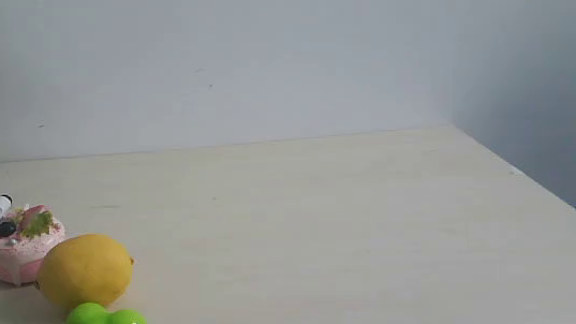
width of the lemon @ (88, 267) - 2.6 inches
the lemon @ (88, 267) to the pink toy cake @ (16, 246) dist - 3.3 inches
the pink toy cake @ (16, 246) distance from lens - 16.9 inches
